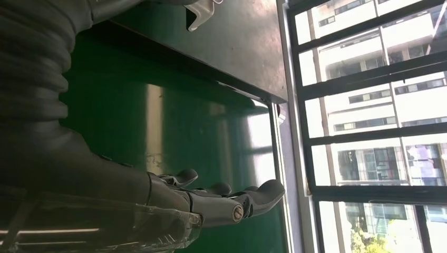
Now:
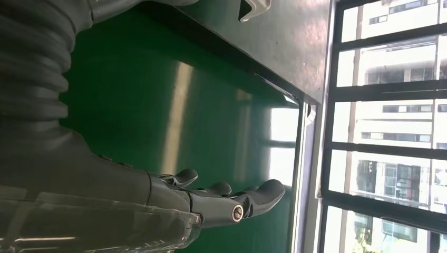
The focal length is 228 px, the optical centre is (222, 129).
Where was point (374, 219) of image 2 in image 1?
[364, 205]
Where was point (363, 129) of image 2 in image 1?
[336, 122]
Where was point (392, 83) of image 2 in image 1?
[351, 74]
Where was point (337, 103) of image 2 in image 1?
[306, 101]
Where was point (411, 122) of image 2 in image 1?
[376, 107]
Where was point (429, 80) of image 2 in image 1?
[382, 67]
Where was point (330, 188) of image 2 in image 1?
[317, 184]
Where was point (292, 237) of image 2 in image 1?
[287, 239]
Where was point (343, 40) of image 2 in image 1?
[300, 43]
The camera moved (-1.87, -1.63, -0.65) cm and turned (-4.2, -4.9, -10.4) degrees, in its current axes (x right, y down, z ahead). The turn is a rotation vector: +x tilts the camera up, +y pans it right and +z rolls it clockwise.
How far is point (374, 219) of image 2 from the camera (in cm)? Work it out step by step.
Same point in image 1: (364, 205)
Lens distortion: small
Corrected for the turn = (364, 205) rotated by (4.2, 4.9, 10.4) degrees = (373, 217)
Shift in y = 217 - 219 = -2 px, too small to triangulate
Estimated depth: about 224.7 cm
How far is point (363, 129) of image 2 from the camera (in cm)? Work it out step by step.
Same point in image 1: (336, 122)
Lens distortion: small
Corrected for the turn = (336, 122) rotated by (4.2, 4.9, 10.4) degrees = (363, 128)
Shift in y = 128 - 129 = -1 px, too small to triangulate
Estimated depth: about 256.2 cm
